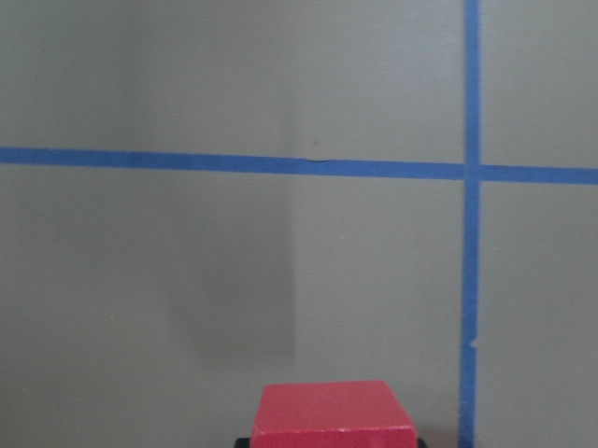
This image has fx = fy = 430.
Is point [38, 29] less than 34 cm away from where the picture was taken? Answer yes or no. Yes.
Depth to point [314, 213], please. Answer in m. Approximately 0.262 m.
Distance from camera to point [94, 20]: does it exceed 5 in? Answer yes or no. Yes.
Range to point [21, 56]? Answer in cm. Approximately 26.5 cm.
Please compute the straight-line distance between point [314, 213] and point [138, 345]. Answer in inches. Approximately 5.1 in.
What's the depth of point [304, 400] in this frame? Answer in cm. Approximately 15.8 cm.
